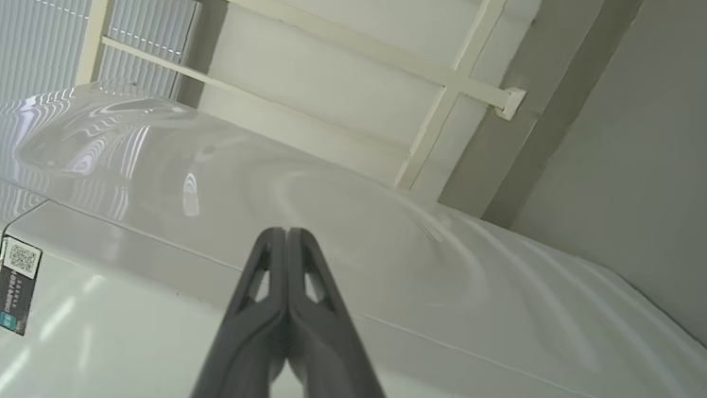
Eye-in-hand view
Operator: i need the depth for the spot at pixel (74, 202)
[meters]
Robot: Looks like 0.288 meters.
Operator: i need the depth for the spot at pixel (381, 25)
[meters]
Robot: Looks like 1.009 meters.
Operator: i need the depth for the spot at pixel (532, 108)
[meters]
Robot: Looks like 1.104 meters.
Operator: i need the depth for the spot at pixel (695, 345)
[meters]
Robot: Looks like 0.592 meters.
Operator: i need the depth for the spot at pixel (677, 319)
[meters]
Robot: Looks like 0.713 meters.
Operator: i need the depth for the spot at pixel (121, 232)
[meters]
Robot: Looks like 0.283 meters.
